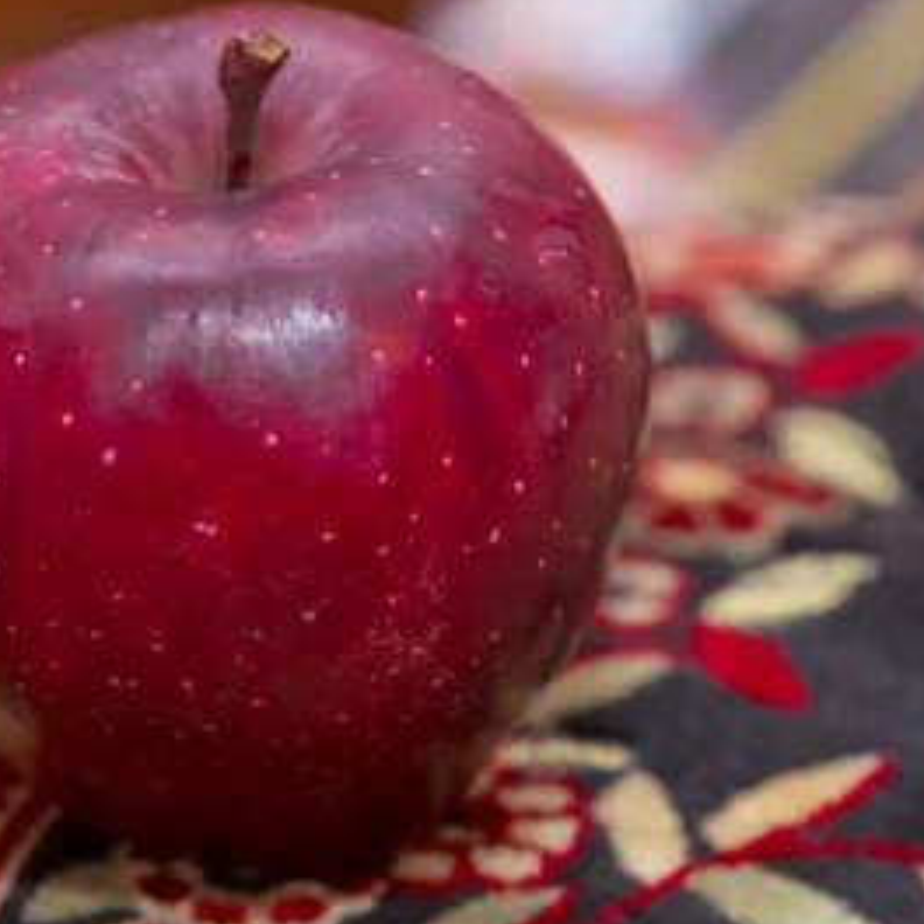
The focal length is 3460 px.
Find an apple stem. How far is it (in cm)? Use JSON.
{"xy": [246, 96], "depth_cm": 33.0}
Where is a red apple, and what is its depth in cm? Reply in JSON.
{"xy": [239, 421], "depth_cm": 31.2}
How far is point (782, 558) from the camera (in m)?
0.400
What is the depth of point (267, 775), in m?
0.328
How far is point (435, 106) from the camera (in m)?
0.336
